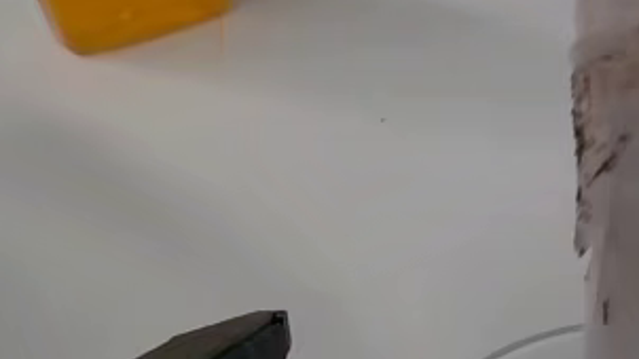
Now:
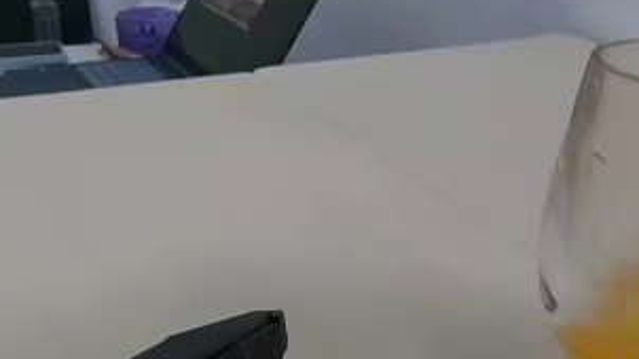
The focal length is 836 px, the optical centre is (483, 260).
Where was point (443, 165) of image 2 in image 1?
out of view
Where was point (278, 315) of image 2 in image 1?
on the gripper
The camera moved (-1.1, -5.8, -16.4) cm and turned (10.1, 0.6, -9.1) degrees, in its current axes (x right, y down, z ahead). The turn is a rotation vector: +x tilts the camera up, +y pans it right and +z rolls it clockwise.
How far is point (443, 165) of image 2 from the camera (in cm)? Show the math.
Match in image 1: out of view, so can't triangulate
Depth by eye ≈ 59.8 cm
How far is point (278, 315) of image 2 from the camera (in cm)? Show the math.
Match in image 1: it moves with the camera, so can't triangulate
Depth by eye ≈ 10.3 cm
